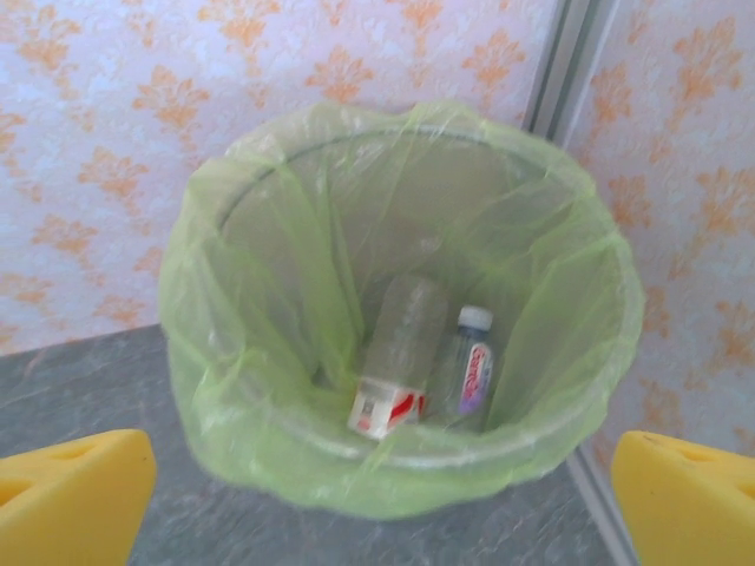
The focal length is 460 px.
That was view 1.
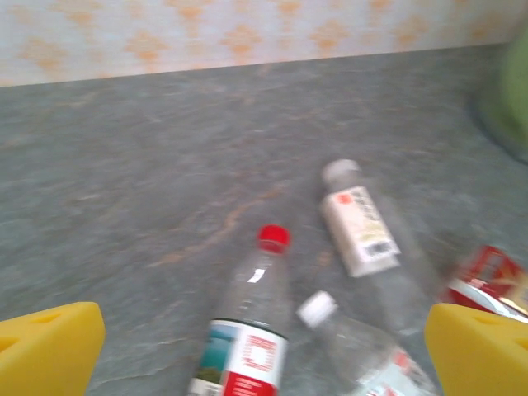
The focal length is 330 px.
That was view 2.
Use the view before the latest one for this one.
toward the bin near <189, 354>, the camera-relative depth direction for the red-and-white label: closer
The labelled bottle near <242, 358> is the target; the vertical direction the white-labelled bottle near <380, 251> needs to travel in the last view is down.
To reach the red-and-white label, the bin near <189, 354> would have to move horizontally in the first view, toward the right.
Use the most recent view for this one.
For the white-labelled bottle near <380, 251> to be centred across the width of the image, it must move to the left.
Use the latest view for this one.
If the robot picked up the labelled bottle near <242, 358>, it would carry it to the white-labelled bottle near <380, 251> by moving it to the right in the frame.
